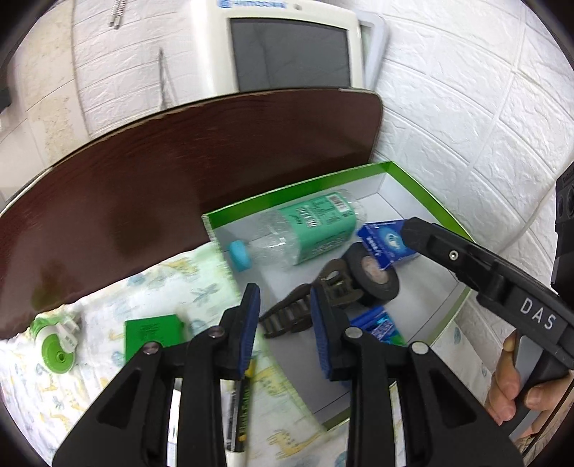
Looking through the camera, the spot at pixel 438,177 is about 23.5cm away.
From where the picture was taken, the spot at pixel 357,150 is about 26.9cm away.
Relative to the camera, the spot at pixel 356,192 sits at a depth of 30.4cm.
The depth of the spot at pixel 254,394 is 15.9cm.
The spot at pixel 212,88 appears at a camera distance of 15.8cm.
The spot at pixel 330,207 has a depth from the camera of 22.6cm.
In the real scene, the spot at pixel 254,394 and the spot at pixel 176,155 are separated by 21.5cm, point to point.
